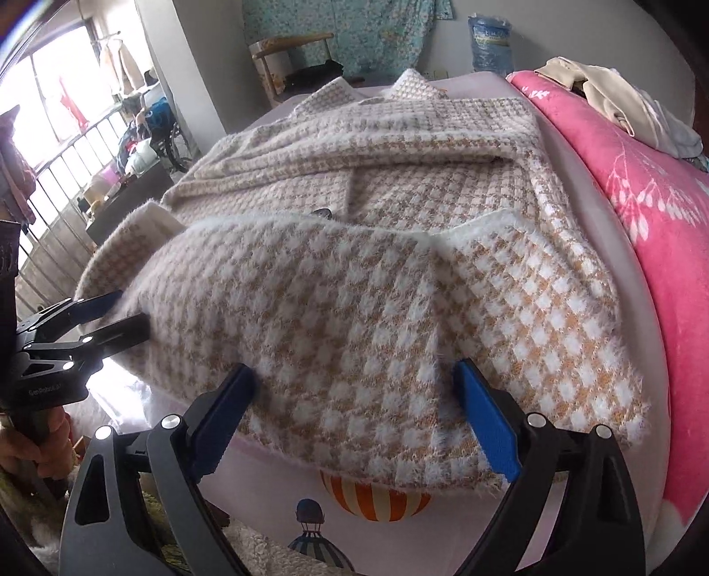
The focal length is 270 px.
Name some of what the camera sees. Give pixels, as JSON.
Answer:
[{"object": "railing", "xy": [58, 173]}]

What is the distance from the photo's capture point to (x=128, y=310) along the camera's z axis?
5.75 inches

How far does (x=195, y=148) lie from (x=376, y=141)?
180.9cm

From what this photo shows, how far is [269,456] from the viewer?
11.8cm

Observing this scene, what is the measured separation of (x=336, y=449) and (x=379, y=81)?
1.86 meters

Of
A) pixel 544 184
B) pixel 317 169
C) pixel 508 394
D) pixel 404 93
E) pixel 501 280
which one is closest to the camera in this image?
pixel 508 394

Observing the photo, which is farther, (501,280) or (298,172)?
(298,172)

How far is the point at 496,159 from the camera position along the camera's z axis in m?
0.19

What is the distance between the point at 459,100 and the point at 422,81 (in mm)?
101

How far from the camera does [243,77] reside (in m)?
1.23

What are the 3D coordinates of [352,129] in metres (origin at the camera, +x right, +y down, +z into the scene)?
(0.001, -0.157, 0.230)

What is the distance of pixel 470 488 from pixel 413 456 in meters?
0.03

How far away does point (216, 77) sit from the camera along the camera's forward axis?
1.07 metres

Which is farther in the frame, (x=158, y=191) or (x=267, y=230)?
(x=158, y=191)

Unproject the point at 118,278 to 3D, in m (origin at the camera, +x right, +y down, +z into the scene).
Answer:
(-0.223, -0.014, 0.191)

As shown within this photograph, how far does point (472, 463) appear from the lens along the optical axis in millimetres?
81

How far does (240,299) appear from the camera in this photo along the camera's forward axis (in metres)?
0.12

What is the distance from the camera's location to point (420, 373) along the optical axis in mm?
101
